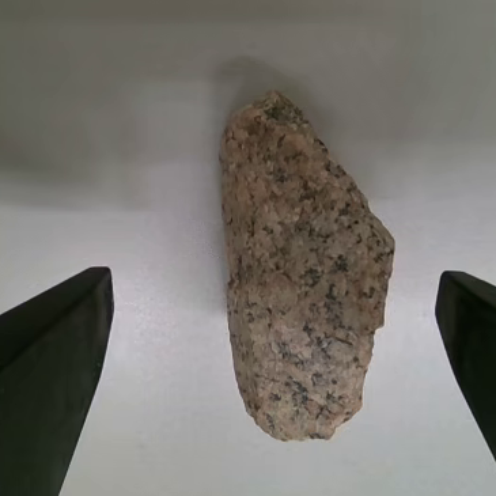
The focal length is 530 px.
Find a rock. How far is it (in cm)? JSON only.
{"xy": [303, 269], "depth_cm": 10.8}
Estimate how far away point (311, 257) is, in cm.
10.7
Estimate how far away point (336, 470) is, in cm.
16.3
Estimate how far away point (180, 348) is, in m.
0.15
